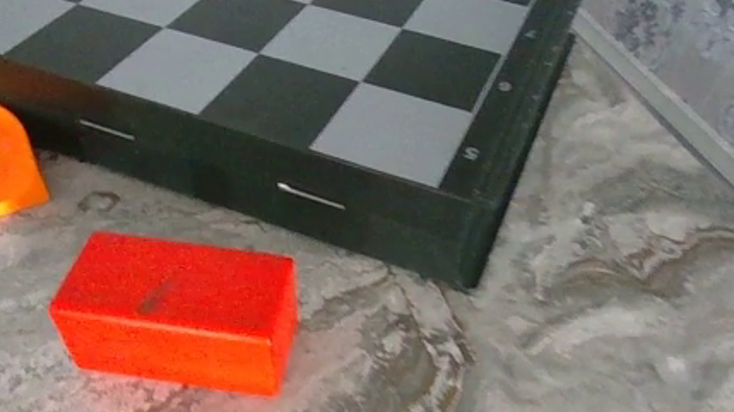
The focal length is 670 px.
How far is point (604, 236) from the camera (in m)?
0.241
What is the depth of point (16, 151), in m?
0.235
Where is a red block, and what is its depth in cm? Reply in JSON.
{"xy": [146, 306], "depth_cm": 17.5}
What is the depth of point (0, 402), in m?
0.185
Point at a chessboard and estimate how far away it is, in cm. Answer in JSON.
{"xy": [245, 36], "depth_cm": 24.6}
